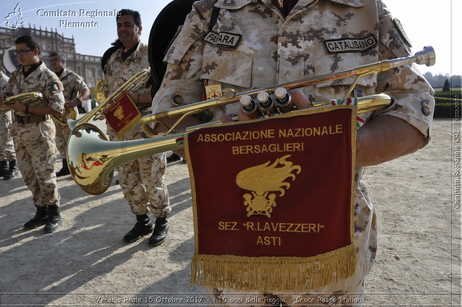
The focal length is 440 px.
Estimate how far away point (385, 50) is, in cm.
159.0
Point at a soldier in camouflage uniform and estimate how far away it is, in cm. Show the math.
Pixel: (147, 168)
Opposite edges: (121, 11), (151, 244)
Apparent size = √((151 - 121)² + (244 - 11)²) = 235 px
True size ≈ 182.0 cm
Distance from the camera = focal length · true size / apparent size = 440 · 182.0 / 235 = 340.8 cm
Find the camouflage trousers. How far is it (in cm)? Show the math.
Pixel: (39, 169)
Opposite edges: (30, 140), (48, 204)
Apparent size = √((48 - 30)² + (204 - 140)²) = 66 px
True size ≈ 56.5 cm
Distance from the camera = focal length · true size / apparent size = 440 · 56.5 / 66 = 376.7 cm
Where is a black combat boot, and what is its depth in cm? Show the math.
Pixel: (139, 228)
Opposite edges: (126, 242), (149, 219)
Apparent size = √((149 - 126)² + (242 - 219)²) = 33 px
True size ≈ 25.3 cm
Distance from the camera = focal length · true size / apparent size = 440 · 25.3 / 33 = 337.3 cm
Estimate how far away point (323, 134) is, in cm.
142.1
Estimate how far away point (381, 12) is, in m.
1.59
